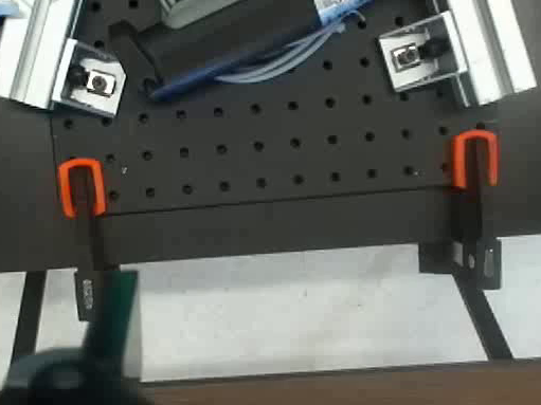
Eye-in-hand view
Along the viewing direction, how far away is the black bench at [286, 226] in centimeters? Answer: about 56.1 centimetres
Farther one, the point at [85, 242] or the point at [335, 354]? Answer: the point at [335, 354]
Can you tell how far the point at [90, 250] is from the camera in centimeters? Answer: about 52.3 centimetres
